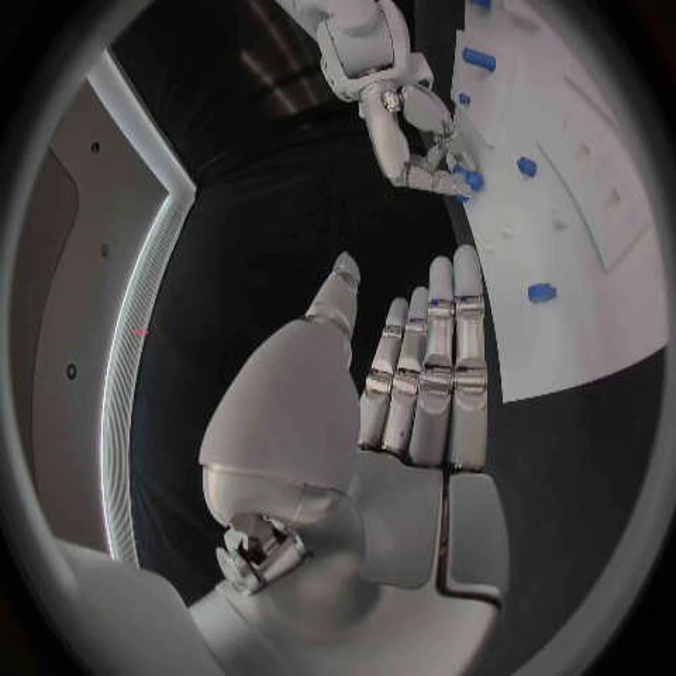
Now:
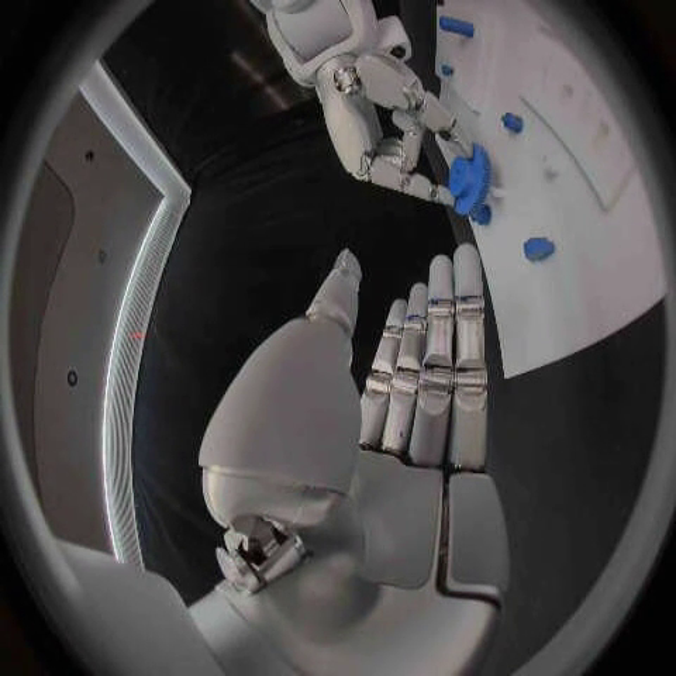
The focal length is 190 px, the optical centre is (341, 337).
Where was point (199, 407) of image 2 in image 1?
[199, 407]
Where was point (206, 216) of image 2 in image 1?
[210, 215]
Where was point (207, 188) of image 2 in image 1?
[212, 187]
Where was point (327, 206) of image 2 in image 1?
[332, 213]
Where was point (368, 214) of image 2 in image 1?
[372, 224]
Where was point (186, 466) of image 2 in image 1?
[185, 465]
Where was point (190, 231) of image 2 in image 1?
[194, 229]
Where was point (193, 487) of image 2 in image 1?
[192, 486]
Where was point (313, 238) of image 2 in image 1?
[317, 245]
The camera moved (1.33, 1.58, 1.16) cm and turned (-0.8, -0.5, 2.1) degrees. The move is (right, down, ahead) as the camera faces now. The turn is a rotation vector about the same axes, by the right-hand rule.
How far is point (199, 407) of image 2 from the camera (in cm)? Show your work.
Same point in image 1: (199, 407)
Lens distortion: too large to triangulate
Estimated depth: about 71.6 cm
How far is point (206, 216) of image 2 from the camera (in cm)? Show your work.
Same point in image 1: (210, 215)
Lens distortion: too large to triangulate
Estimated depth: about 108.5 cm
